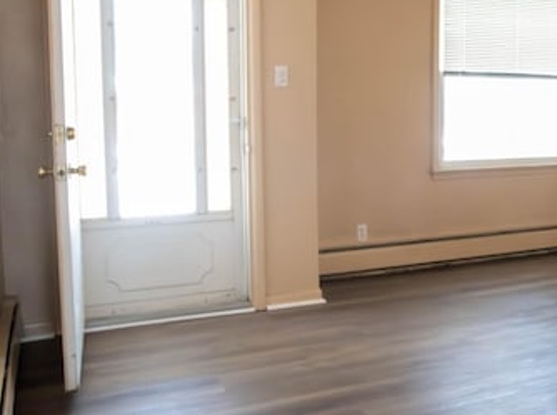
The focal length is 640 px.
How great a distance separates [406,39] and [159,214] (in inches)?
84.8

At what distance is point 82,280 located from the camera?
11.9ft

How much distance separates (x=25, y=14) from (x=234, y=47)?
3.56ft

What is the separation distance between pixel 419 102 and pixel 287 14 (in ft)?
4.53

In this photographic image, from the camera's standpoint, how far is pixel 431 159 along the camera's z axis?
15.5 ft

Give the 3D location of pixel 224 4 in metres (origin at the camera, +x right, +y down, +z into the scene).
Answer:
(-0.31, -1.19, 3.76)

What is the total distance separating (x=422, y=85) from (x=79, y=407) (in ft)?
10.2

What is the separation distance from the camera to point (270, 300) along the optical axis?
13.0 feet

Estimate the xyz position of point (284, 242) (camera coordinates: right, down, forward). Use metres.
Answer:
(0.05, 0.21, 3.95)

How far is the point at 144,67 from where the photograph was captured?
3684mm

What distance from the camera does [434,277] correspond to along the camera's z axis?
4546 mm

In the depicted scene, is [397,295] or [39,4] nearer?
[39,4]

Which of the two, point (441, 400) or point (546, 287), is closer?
point (441, 400)

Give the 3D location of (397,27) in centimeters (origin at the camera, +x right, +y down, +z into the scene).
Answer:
(86, -131, 449)

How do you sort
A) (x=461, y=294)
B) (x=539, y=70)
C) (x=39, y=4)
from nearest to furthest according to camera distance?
(x=39, y=4)
(x=461, y=294)
(x=539, y=70)

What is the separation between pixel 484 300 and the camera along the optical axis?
13.0 ft

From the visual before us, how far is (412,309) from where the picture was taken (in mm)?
3848

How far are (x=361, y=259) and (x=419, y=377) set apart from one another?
5.77ft

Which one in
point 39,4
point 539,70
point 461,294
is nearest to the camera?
point 39,4

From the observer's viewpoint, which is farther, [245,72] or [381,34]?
[381,34]

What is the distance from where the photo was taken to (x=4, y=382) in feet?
8.68

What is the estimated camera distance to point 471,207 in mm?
4884

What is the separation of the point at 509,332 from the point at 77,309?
219 centimetres
